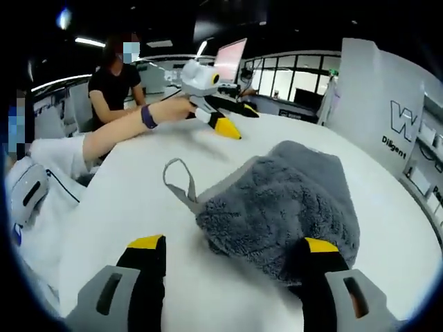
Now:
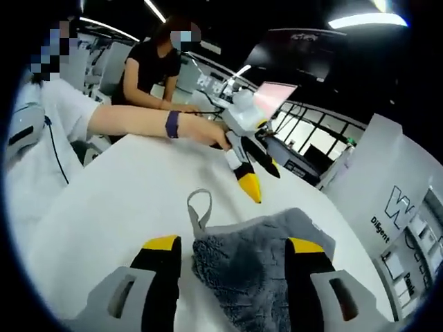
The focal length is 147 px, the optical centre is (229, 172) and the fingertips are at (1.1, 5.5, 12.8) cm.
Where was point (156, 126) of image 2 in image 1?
[136, 125]
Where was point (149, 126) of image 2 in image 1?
[131, 128]
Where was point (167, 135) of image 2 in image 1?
[147, 128]
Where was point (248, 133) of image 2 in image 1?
[208, 91]
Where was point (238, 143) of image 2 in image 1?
[203, 102]
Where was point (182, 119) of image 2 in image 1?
[152, 108]
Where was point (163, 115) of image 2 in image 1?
[137, 114]
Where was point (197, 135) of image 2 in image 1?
[170, 115]
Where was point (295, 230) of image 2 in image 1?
[293, 160]
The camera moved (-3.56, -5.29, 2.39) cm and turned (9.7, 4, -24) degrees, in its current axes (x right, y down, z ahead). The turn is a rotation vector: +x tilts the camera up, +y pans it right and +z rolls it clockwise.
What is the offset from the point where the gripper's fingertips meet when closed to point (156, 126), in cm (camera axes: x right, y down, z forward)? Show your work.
Same point in image 1: (136, 125)
Lens distortion: too large to triangulate
Depth ≈ 26.5 cm
Right of the camera ≈ -15.0 cm
Down from the camera ≈ -9.5 cm
Offset = (right, down, depth) - fingertips = (-15.0, -9.5, 26.5) - (1.1, 5.5, 12.8) = (-16.1, -15.0, 13.7) cm
Between the fingers? no
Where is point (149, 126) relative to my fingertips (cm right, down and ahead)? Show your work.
Same point in image 1: (131, 128)
Lens distortion: too large to triangulate
Depth ≈ 26.1 cm
Right of the camera ≈ -16.6 cm
Down from the camera ≈ -9.5 cm
Offset = (right, down, depth) - fingertips = (-16.6, -9.5, 26.1) - (1.1, 5.5, 12.8) = (-17.7, -15.0, 13.3) cm
Between the fingers? no
